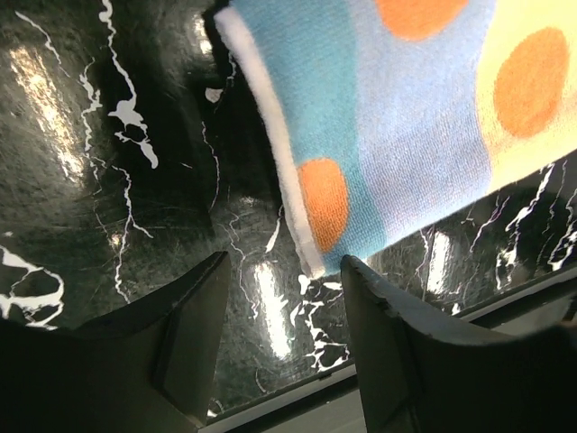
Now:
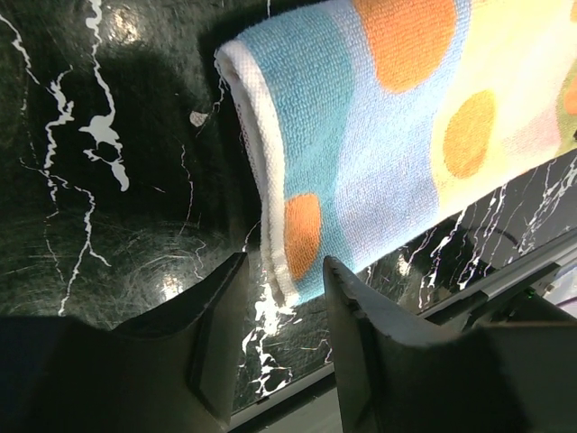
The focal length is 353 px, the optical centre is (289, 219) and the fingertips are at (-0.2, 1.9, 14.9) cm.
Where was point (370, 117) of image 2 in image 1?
[387, 72]
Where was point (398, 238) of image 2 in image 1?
[438, 208]
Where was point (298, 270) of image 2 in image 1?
[325, 243]
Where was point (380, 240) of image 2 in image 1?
[416, 210]
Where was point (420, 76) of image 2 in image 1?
[443, 17]
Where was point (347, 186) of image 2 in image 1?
[373, 151]
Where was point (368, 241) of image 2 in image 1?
[402, 211]
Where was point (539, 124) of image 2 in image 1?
out of view
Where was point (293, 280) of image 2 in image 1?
[320, 254]
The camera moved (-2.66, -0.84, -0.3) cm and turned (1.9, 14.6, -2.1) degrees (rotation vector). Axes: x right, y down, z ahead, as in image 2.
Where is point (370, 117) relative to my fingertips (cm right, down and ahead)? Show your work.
In image 1: (387, 72)
Lens distortion: small
Without the rotation = (387, 72) rotated by (-1.9, -14.6, 2.1) degrees = (299, 93)
Shift in x = 299 - 370 = -71 px
Pixels from centre = 299 - 289 = 10 px
Depth = (focal length * move right - pixels from centre * move ahead) / shift = (353 * (-2.66) - 10 * (-0.3)) / (-71) = (-938.98 - (-3)) / (-71) = -935.98 / (-71) = 13.2 cm
Right of the camera = (x - centre x) * depth / focal length = (370 - 289) * 13.2 / 353 = 3.0 cm
Down from the camera = (y - centre y) * depth / focal length = (117 - 219) * 13.2 / 353 = -3.8 cm
From the fingertips = (right, down, depth) - fingertips = (3.0, -3.8, 13.2) - (-0.2, 1.9, 14.9) = (3.2, -5.7, -1.7) cm
Would closing now pinch that exact spot? no
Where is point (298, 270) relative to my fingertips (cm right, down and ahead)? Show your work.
In image 1: (325, 243)
Lens distortion: small
Without the rotation = (325, 243) rotated by (-1.9, -14.6, 2.1) degrees = (233, 255)
Shift in x = 233 - 298 = -65 px
Pixels from centre = 233 - 289 = -56 px
Depth = (focal length * move right - pixels from centre * move ahead) / shift = (353 * (-2.66) - (-56) * (-0.3)) / (-65) = (-938.98 - 16.8) / (-65) = -955.78 / (-65) = 14.7 cm
Right of the camera = (x - centre x) * depth / focal length = (298 - 289) * 14.7 / 353 = 0.4 cm
Down from the camera = (y - centre y) * depth / focal length = (270 - 219) * 14.7 / 353 = 2.1 cm
From the fingertips = (right, down, depth) - fingertips = (0.4, 2.1, 14.7) - (-0.2, 1.9, 14.9) = (0.6, 0.2, -0.2) cm
Would closing now pinch that exact spot? yes
